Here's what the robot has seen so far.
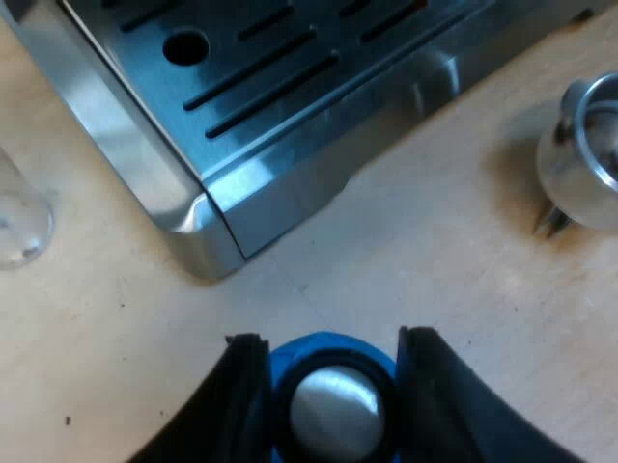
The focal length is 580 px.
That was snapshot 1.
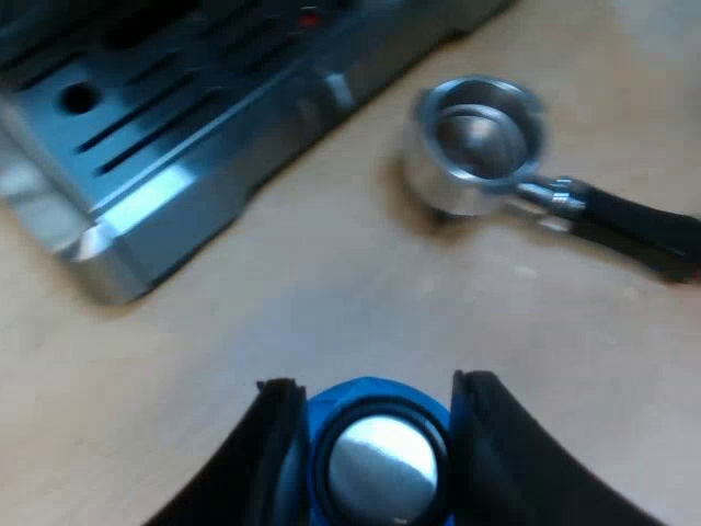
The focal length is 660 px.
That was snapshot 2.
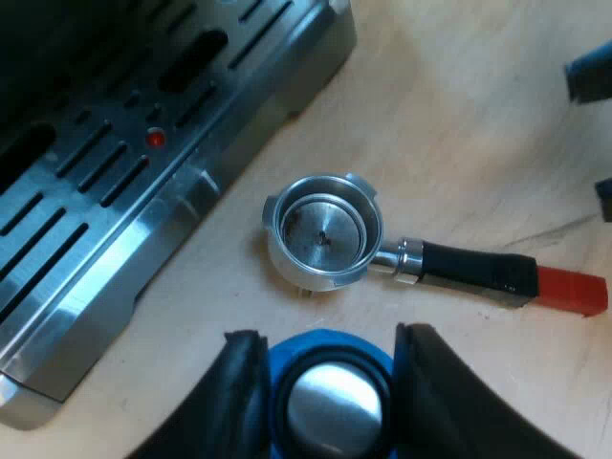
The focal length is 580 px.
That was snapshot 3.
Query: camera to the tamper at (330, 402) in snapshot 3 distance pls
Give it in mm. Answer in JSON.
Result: {"answer_mm": 106}
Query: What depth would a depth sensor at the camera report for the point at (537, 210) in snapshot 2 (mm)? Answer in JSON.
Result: {"answer_mm": 331}
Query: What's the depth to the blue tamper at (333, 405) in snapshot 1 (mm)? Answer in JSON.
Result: {"answer_mm": 107}
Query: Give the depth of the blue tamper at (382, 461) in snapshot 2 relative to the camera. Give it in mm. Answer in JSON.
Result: {"answer_mm": 107}
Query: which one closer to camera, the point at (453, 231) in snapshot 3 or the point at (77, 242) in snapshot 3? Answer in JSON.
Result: {"answer": "point at (77, 242) in snapshot 3"}
